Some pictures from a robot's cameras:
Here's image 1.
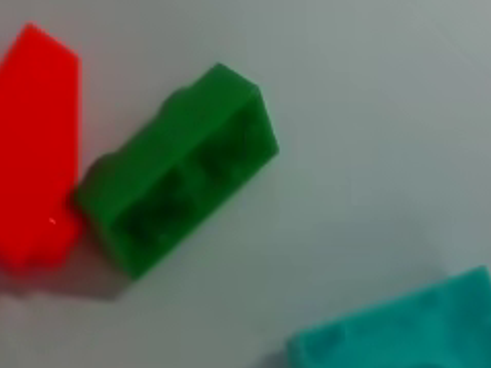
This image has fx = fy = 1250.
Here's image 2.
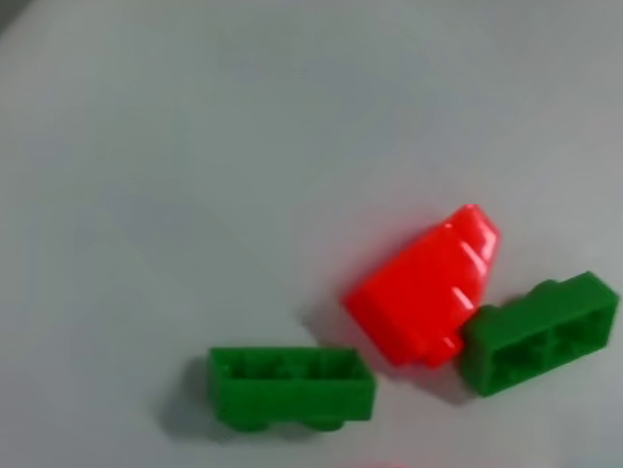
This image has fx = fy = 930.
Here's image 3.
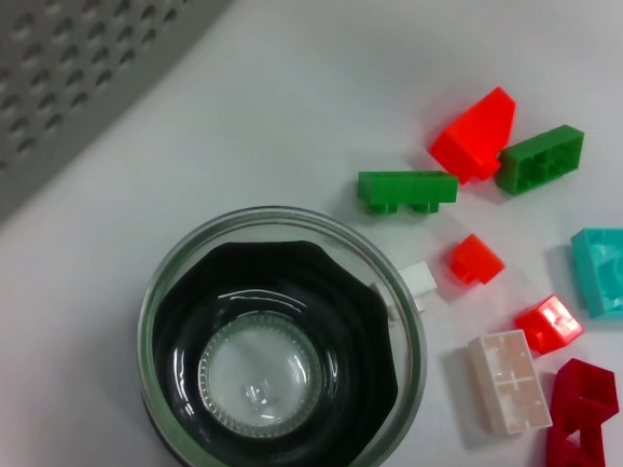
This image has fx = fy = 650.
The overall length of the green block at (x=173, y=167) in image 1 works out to 32 mm.
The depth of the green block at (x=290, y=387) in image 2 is 180 mm.
